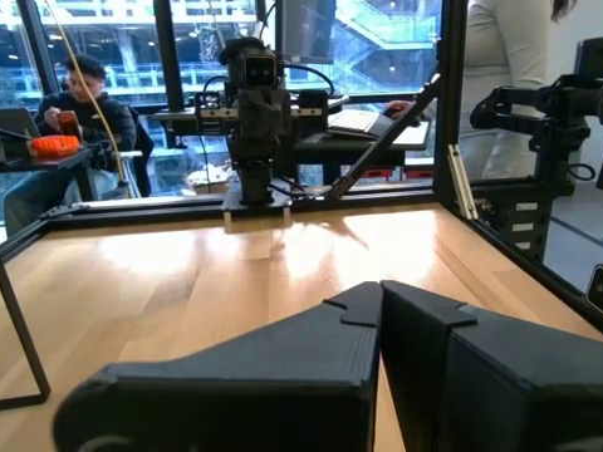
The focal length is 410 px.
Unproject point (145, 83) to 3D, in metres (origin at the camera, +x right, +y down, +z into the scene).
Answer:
(-1.095, -1.006, 2.986)

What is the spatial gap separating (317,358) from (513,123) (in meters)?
1.053

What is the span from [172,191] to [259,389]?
318.0 cm

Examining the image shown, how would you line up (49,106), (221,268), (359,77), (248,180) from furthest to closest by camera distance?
(359,77), (49,106), (248,180), (221,268)

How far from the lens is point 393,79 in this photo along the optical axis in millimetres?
2925

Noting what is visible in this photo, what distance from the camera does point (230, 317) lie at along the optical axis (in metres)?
0.468

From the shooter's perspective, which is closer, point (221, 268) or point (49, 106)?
point (221, 268)

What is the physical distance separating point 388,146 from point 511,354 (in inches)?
29.58

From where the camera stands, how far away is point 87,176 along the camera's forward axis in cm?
214.6

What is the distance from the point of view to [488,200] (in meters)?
0.862

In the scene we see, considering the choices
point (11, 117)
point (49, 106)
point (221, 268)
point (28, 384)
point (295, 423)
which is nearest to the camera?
point (295, 423)

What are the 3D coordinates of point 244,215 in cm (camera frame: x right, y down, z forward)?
(-10.4, -2.0, 77.3)

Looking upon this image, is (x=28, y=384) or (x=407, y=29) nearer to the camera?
(x=28, y=384)

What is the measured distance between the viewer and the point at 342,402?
0.123 feet

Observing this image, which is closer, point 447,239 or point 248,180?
point 447,239

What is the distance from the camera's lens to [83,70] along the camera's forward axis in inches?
93.76

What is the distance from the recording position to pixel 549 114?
82.6 centimetres

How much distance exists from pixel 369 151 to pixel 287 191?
18.3 centimetres

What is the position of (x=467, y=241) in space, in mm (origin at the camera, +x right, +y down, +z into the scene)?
(265, 25, 623)

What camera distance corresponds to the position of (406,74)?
9.559ft

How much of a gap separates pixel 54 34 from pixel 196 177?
4.155 ft

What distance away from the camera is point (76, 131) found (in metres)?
2.136

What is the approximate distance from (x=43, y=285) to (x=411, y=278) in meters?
0.489
